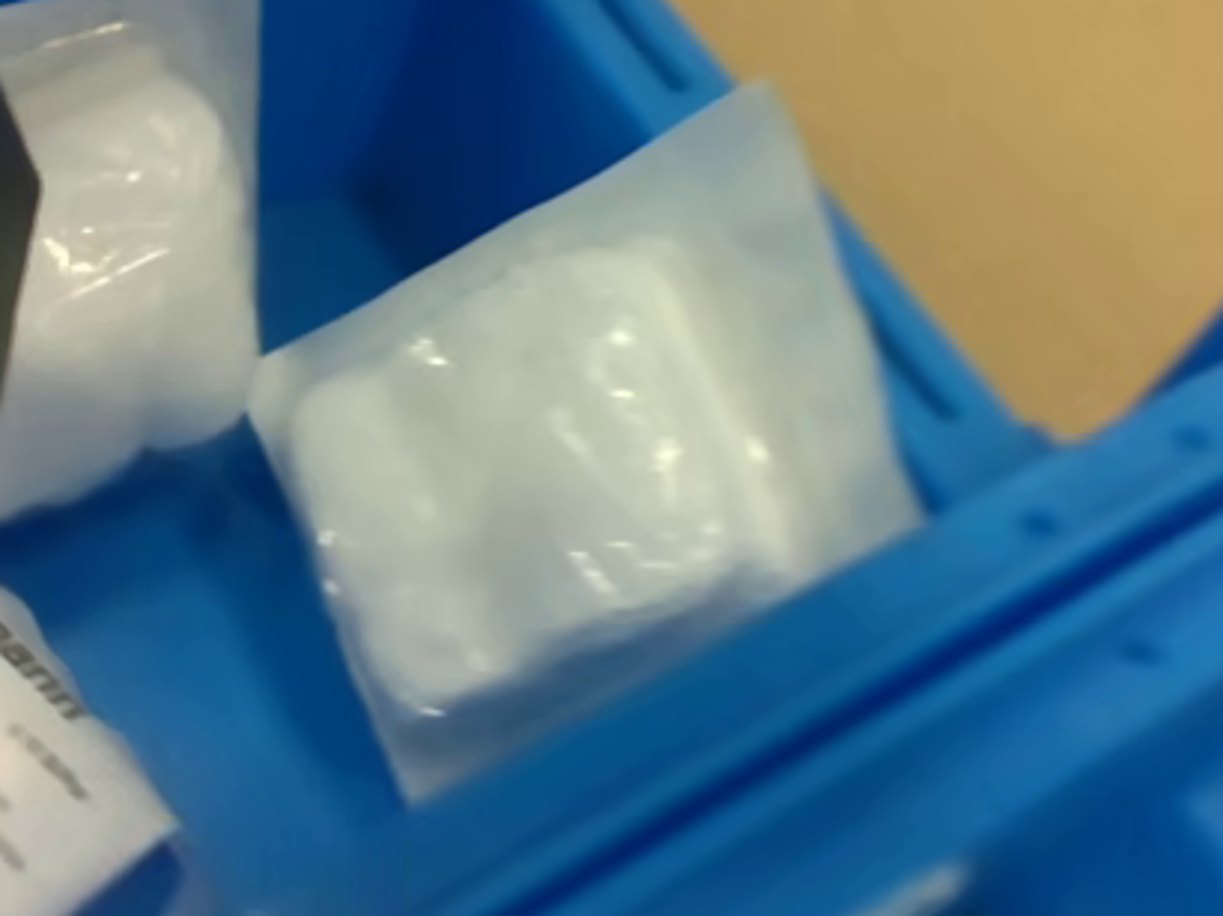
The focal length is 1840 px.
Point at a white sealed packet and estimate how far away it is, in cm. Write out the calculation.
Position in the image: (568, 460)
Opposite edges: (323, 588), (855, 292)
Apparent span = sqrt((855 - 323)^2 + (588 - 292)^2) = 609 px
True span: about 7.7 cm
Distance = focal length * true span / apparent span = 1840 * 7.7 / 609 = 23.3 cm
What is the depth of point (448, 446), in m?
0.232
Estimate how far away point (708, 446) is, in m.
0.231
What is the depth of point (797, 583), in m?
0.233
